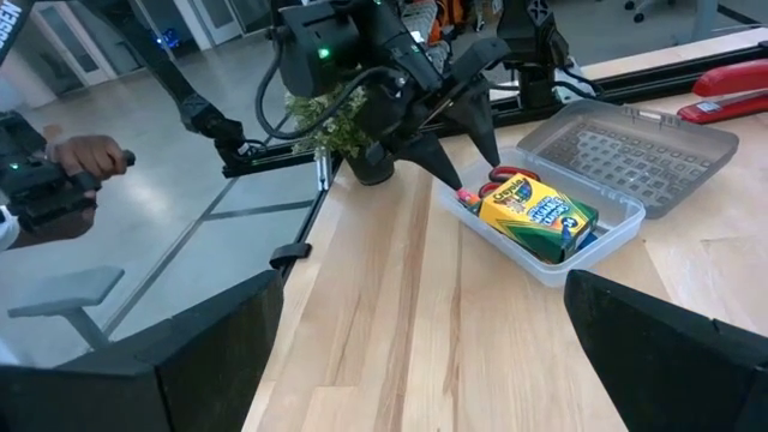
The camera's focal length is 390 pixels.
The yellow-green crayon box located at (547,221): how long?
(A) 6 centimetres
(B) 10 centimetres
B
